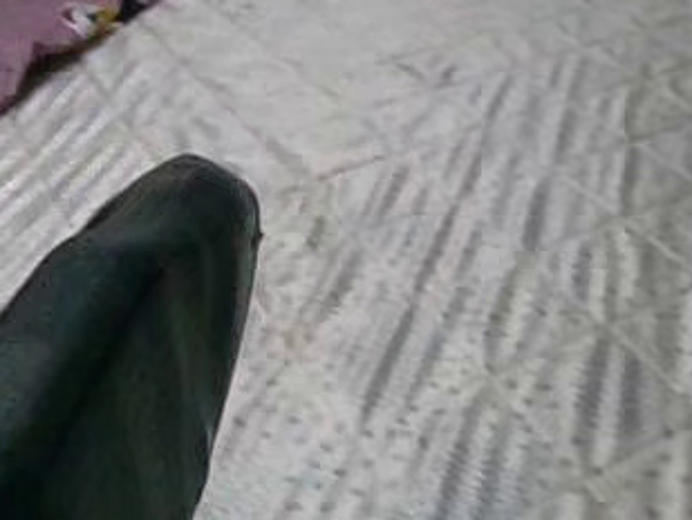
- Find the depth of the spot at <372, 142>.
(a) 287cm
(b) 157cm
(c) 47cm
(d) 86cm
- d
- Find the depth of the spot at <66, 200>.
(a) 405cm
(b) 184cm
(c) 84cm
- c
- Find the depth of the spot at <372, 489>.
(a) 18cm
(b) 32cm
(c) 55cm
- c
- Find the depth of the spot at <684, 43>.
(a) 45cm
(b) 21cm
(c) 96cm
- c
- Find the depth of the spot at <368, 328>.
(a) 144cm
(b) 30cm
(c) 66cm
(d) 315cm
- c
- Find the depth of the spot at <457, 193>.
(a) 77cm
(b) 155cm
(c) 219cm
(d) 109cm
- a
